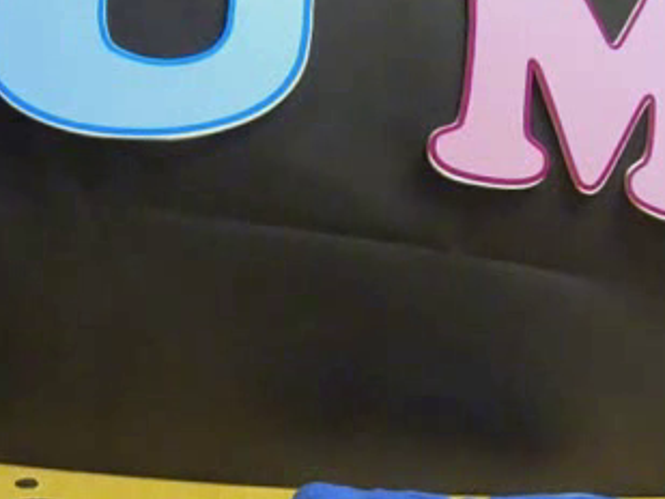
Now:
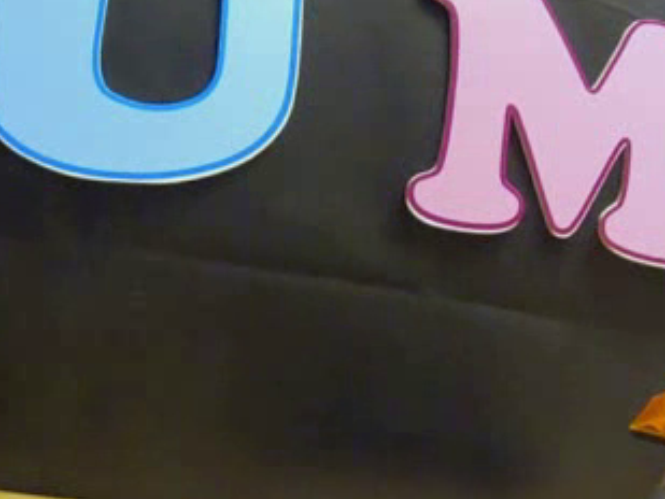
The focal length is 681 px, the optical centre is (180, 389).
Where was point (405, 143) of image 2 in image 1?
[425, 96]
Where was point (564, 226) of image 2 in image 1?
[590, 183]
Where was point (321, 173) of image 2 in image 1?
[339, 127]
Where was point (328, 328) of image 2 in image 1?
[349, 288]
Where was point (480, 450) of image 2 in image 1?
[509, 416]
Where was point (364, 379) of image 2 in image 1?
[388, 342]
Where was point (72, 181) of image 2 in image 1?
[79, 140]
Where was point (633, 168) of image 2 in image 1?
[658, 125]
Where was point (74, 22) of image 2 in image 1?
out of view
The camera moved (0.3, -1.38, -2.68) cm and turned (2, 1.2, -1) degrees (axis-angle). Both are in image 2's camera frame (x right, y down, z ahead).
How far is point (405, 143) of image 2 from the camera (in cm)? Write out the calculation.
Same point in image 1: (425, 96)
Lens distortion: too large to triangulate
Depth by eye ≈ 58.5 cm
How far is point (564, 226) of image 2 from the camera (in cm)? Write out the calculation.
Same point in image 1: (590, 183)
Lens distortion: too large to triangulate
Depth by eye ≈ 59.9 cm
